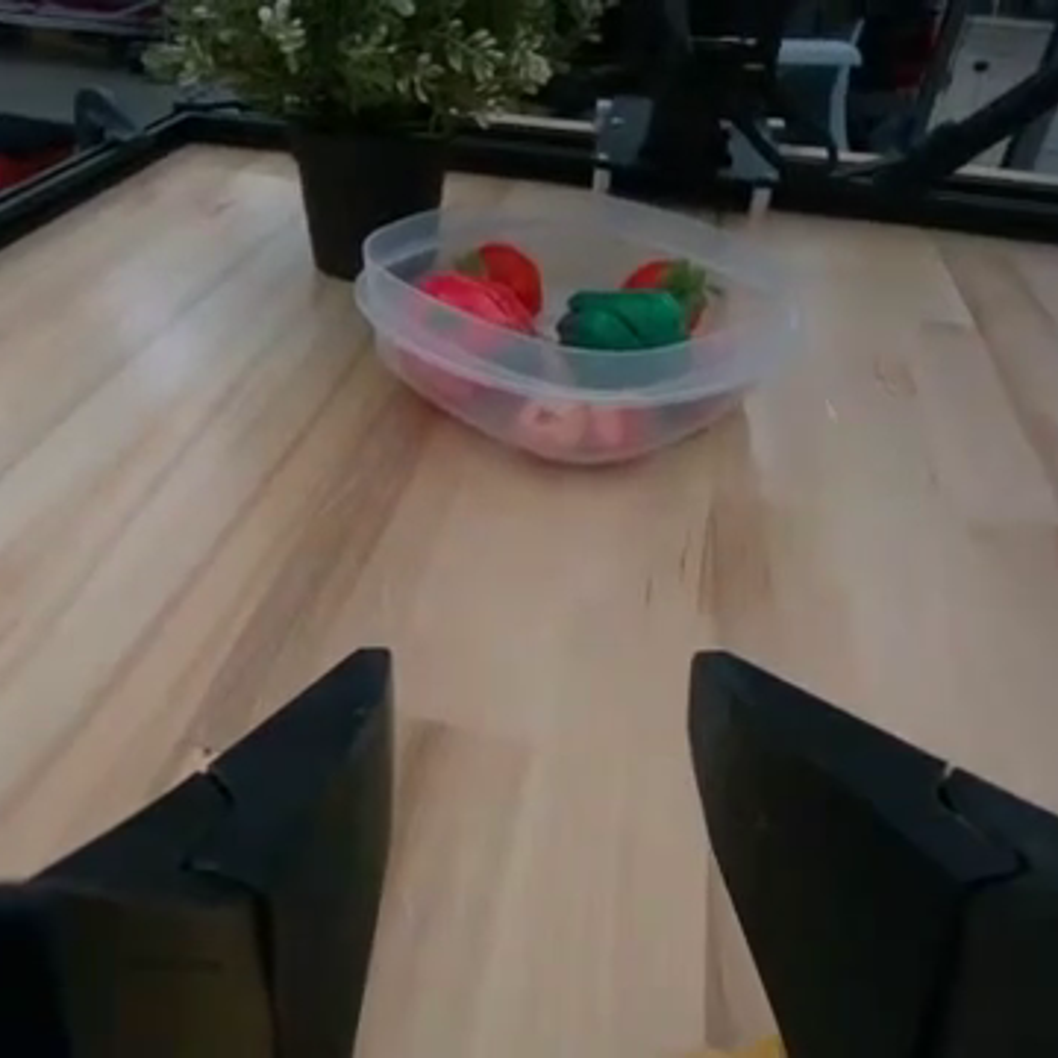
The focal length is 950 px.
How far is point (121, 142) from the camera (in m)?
0.64
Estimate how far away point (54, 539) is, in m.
0.32
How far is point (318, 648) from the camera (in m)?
0.28
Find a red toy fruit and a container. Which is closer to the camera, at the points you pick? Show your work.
Red toy fruit: at (674, 268), depth ≈ 43.0 cm
Container: at (589, 407), depth ≈ 34.1 cm
Compare the depths: 34.1 < 43.0
Closer to the camera: container
